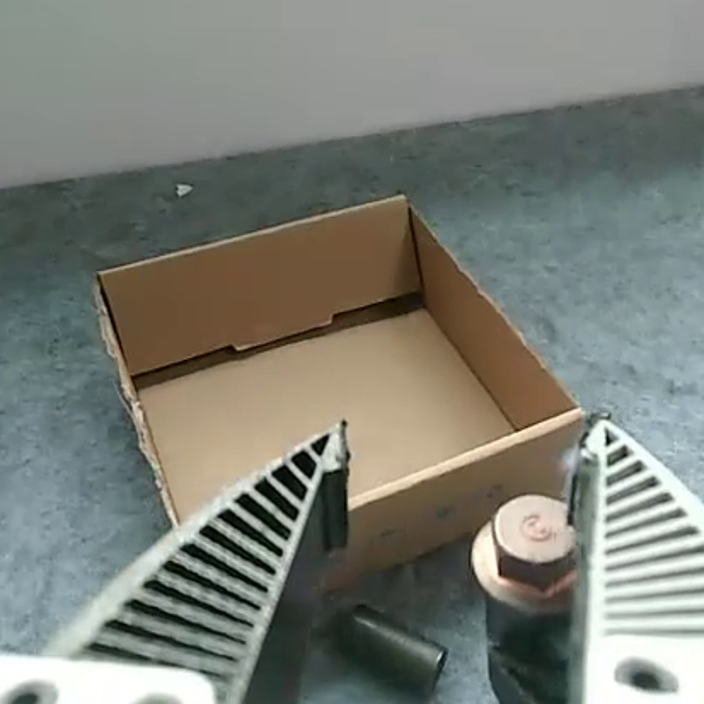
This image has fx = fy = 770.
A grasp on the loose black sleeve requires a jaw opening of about two centimetres.
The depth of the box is twenty-eight centimetres.
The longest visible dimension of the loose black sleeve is four centimetres.
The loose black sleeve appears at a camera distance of twenty-six centimetres.
